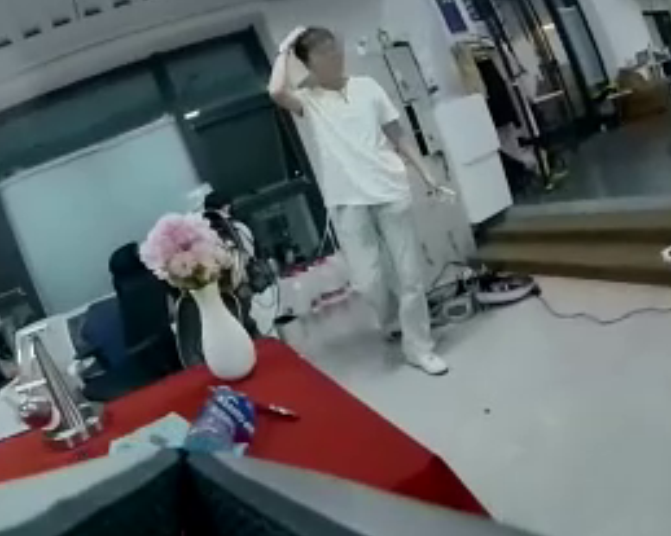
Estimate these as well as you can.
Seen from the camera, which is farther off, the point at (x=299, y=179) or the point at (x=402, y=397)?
the point at (x=299, y=179)

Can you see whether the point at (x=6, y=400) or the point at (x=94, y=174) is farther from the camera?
the point at (x=94, y=174)

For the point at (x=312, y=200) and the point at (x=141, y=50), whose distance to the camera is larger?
the point at (x=312, y=200)

